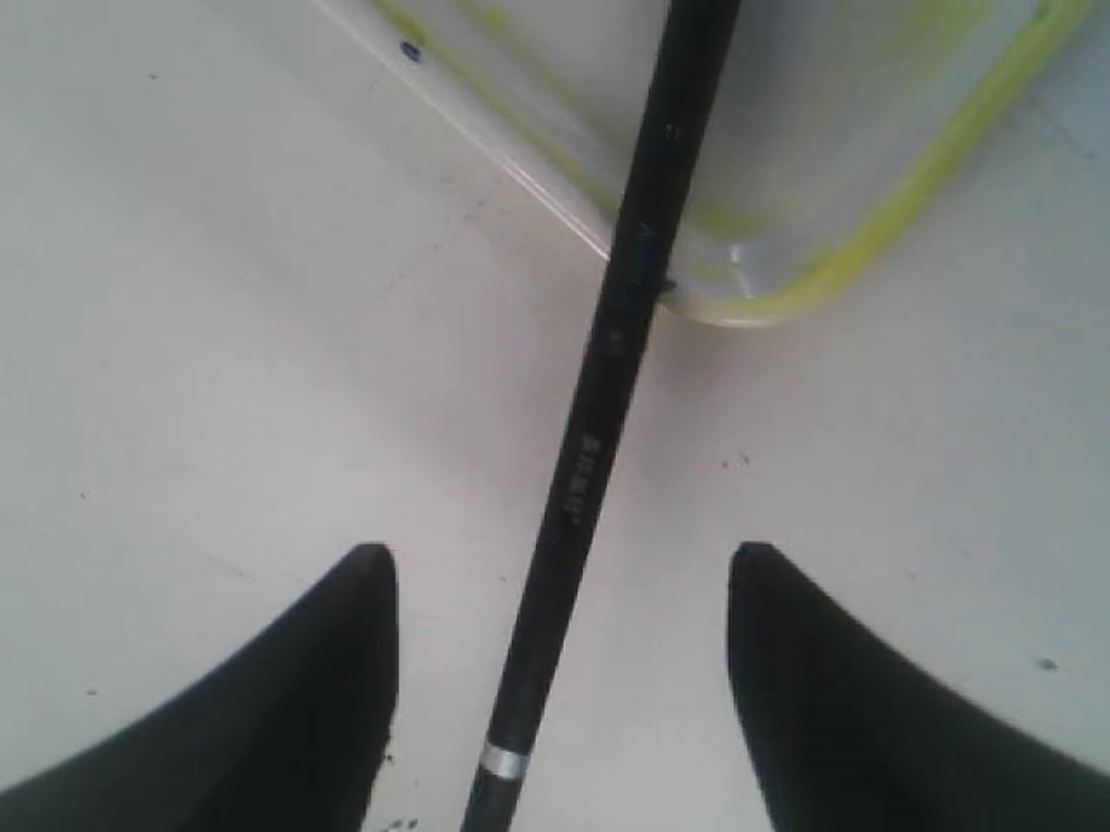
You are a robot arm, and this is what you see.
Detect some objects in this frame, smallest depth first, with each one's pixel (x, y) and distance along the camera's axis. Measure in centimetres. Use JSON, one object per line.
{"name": "black paintbrush handle", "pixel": [698, 33], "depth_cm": 16.2}
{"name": "white plastic tray", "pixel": [835, 120], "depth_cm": 17.8}

